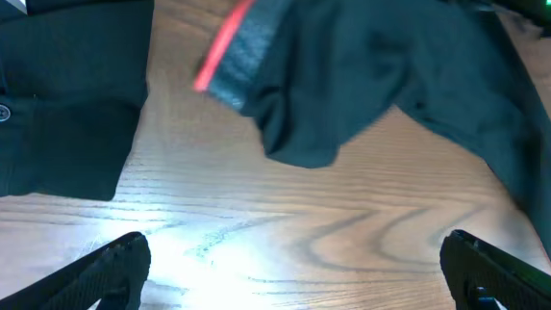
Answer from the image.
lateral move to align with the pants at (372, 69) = Right: 3.5 in
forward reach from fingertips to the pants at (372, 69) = 11.6 in
